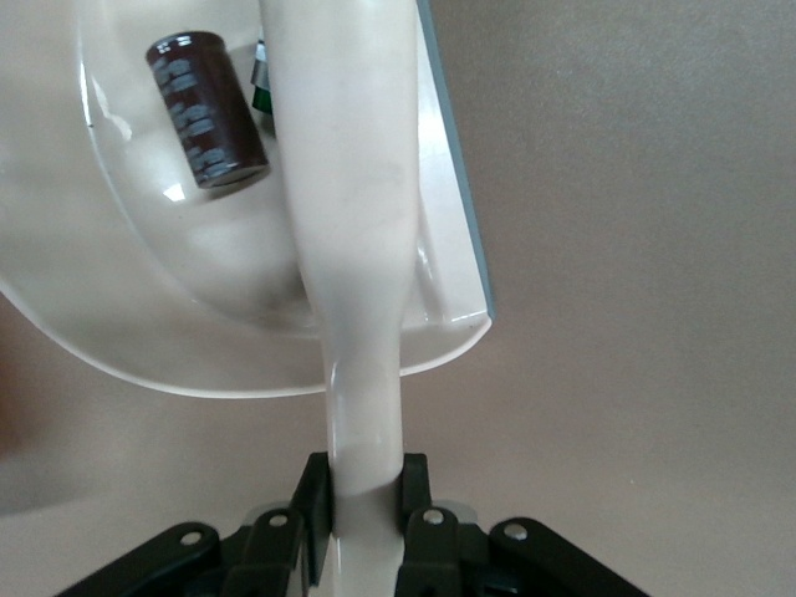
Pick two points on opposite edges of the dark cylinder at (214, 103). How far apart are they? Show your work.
Actual size: about 2.8 cm
Edges: (172, 121), (241, 93)
Size in pixels = sqrt((241 - 172)^2 + (121 - 93)^2) = 74 px
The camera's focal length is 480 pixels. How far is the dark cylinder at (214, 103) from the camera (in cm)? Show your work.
Distance from the camera = focal length * actual size / size in pixels = 480 * 2.8 / 74 = 18.2 cm
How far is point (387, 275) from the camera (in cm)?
13.5
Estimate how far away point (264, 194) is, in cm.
20.9
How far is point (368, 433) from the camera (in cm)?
13.9
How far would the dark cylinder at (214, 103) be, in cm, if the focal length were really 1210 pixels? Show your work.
Distance from the camera = focal length * actual size / size in pixels = 1210 * 2.8 / 74 = 45.8 cm
